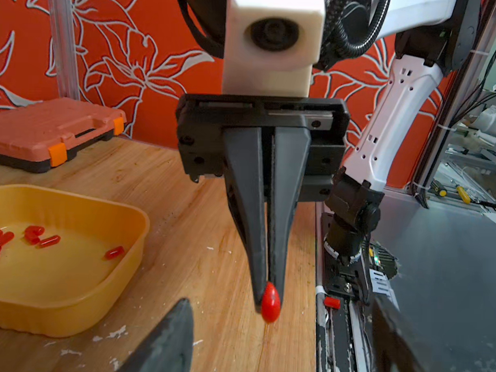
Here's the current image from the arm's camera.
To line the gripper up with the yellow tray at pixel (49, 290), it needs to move 11 inches left.
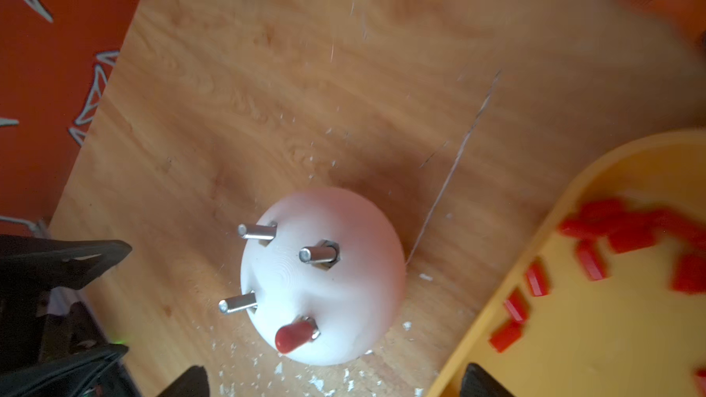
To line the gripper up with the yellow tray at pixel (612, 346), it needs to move 7 inches right.
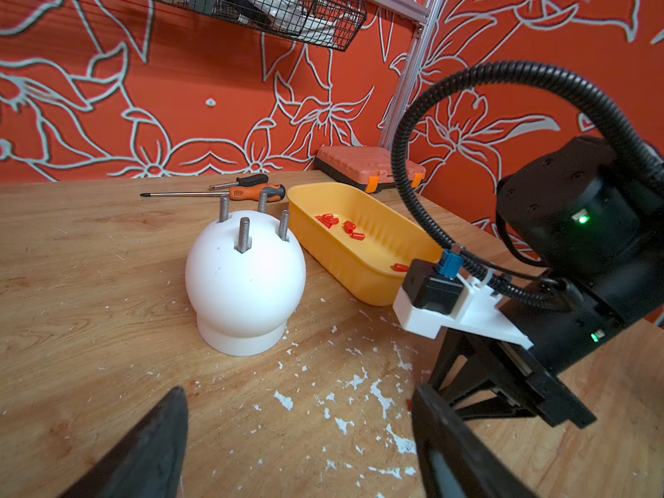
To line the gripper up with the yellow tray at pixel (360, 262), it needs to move 3 inches right.
